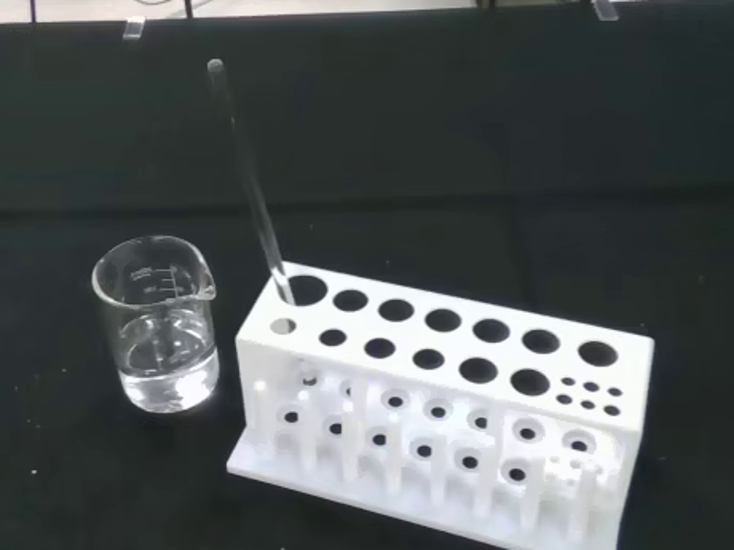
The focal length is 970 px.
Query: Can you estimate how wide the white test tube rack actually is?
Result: The physical width of the white test tube rack comes out to 13.1cm.
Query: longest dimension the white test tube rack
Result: Based on the photo, the length of the white test tube rack is estimated at 22.7cm.
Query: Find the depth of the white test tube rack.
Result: The distance from the camera to the white test tube rack comes out to 54.9cm.
